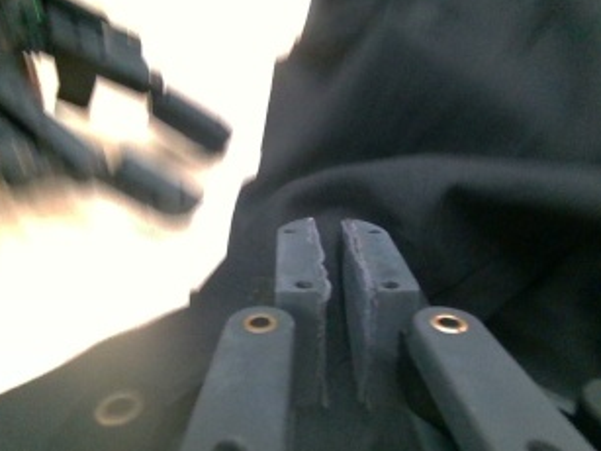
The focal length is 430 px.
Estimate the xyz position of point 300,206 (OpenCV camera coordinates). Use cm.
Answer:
(0.0, -0.8, 19.4)

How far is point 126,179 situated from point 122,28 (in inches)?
3.22

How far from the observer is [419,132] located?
0.210m

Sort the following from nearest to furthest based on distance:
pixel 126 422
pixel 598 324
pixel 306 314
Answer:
pixel 126 422 → pixel 306 314 → pixel 598 324

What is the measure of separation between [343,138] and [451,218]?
2.65 inches

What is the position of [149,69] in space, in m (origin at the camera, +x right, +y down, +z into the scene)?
(-0.069, -0.071, 0.194)

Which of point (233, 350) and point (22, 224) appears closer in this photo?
point (233, 350)

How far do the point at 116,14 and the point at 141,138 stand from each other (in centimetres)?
14.4

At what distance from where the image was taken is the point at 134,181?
162mm

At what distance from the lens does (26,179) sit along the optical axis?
146mm

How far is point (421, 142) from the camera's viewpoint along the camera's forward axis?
0.210 metres

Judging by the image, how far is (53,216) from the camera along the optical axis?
218mm

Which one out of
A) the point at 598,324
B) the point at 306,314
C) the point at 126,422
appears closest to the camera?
the point at 126,422

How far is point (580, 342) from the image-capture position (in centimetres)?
16.2

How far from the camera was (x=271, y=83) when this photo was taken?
242mm

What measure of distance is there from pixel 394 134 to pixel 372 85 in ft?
0.087

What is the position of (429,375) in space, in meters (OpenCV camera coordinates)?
(0.020, 0.023, 0.065)

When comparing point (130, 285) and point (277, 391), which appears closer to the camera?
point (277, 391)

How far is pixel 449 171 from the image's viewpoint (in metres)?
0.188

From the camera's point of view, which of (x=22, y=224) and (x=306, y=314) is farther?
(x=22, y=224)

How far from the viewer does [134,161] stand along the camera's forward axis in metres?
0.162

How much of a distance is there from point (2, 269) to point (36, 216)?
0.031 meters

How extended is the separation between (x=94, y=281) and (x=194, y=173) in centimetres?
7.1
